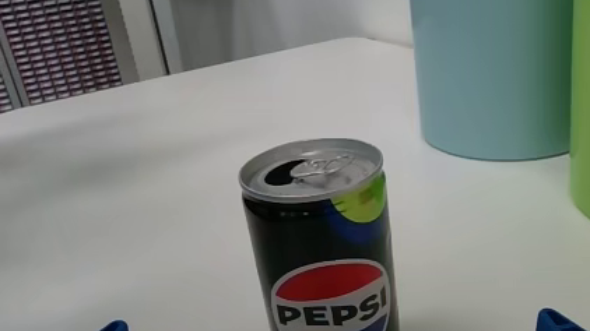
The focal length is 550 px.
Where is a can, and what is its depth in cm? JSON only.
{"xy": [320, 232], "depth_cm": 17.8}
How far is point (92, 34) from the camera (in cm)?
320.5
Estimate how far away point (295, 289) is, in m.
0.189
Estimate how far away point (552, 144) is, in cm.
41.2
